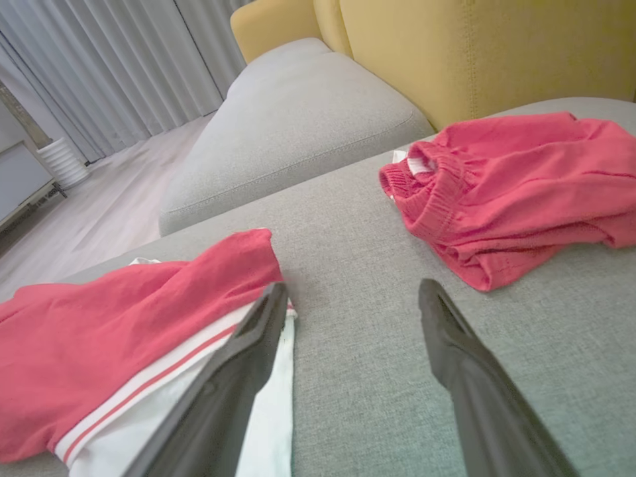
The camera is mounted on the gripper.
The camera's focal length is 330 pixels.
Estimate, in the real 3D scene, the distance from the garment located at x=90, y=345 to the yellow backrest located at x=487, y=46.
=> ~22.4 in.
Estimate, in the real 3D scene, the distance from the point at x=441, y=175 to the point at x=505, y=205.
=> ~1.6 in.
Estimate, in the real 3D scene, the distance from the point at x=183, y=79 to the point at x=207, y=74.
=> ~9.5 in.
Estimate, in the real 3D scene, the distance from the point at x=452, y=256 to the point at x=534, y=89.
=> ~17.2 in.
Of the garment located at x=90, y=345 and the point at x=380, y=318, is the latter farther from the camera?
=> No.
Please report the distance between the lens and the yellow backrest located at x=487, y=46.
=> ~17.9 in.
